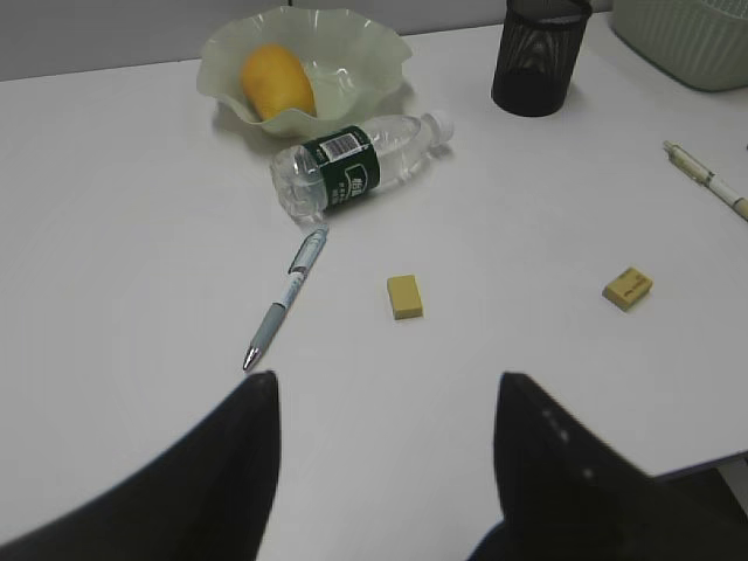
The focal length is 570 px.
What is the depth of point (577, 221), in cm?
49.8
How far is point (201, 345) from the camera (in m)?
0.410
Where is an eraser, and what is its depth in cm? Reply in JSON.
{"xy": [401, 286], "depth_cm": 43.4}
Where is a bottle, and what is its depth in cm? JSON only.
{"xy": [323, 172], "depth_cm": 46.4}
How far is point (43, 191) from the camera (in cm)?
51.7
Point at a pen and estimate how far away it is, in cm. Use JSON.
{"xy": [307, 254], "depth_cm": 46.4}
